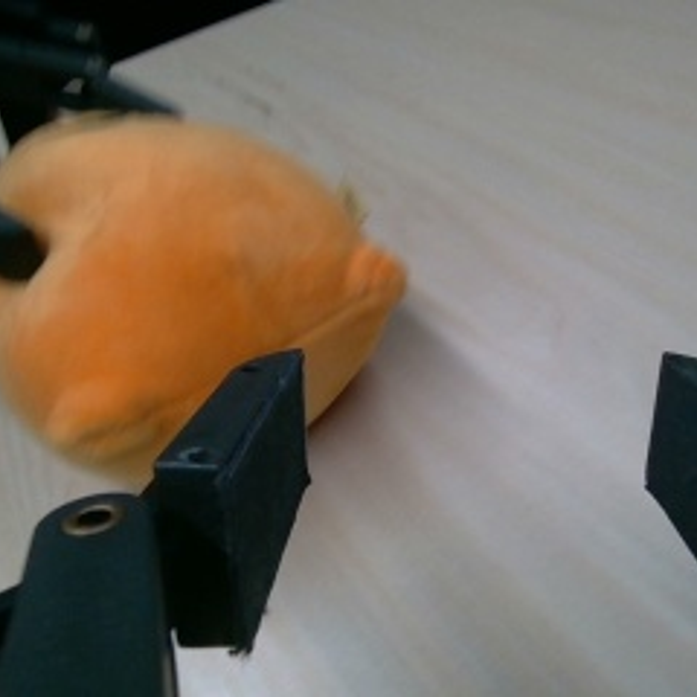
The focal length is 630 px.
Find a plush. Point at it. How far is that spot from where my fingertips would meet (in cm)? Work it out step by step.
Where the fingertips would meet: at (467, 385), depth ≈ 11.2 cm
Plush: at (216, 268), depth ≈ 16.7 cm
Forward = object depth - fingertip depth = 16.7 - 11.2 = 5.5 cm
Right of the fingertips ≈ -6.2 cm
Down from the fingertips ≈ -2.8 cm
Total distance = √(forward² + right² + down²) = √(5.5² + (-6.2)² + (-2.8)²) = 8.7 cm
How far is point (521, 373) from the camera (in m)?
0.232
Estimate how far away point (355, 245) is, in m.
0.191
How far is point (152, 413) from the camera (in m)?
0.161
